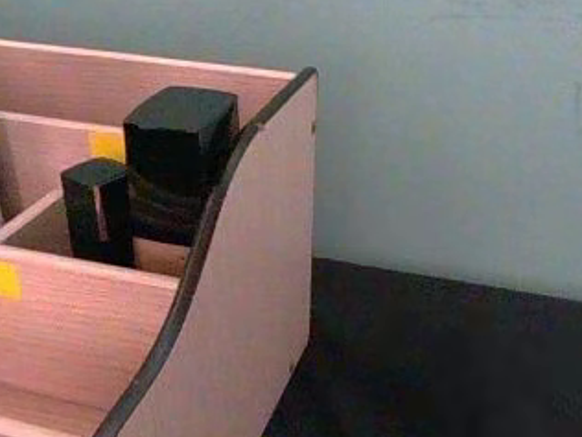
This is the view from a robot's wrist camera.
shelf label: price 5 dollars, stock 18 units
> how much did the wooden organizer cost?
can't tell from the photo.
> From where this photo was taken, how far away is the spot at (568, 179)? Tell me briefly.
Roughly 38.7 centimetres.
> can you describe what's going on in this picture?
a pinkish wooden organizer with several compartments sits on a dark surface in front of a plain blue-grey wall. two black objects, one bigger than the other, are standing in it, and there are a couple of yellow patches on its dividers.
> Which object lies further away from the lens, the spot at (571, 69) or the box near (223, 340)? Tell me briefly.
The spot at (571, 69) is further.
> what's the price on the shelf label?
the price is 5 dollars.
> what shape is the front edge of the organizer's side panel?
it slopes down in a wavy s-like curve.
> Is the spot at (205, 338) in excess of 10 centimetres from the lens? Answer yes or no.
Yes
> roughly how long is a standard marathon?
a marathon is about 42.2 kilometres, or 26.2 miles.
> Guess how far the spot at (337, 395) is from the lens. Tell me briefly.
Approximately 32.7 centimetres.
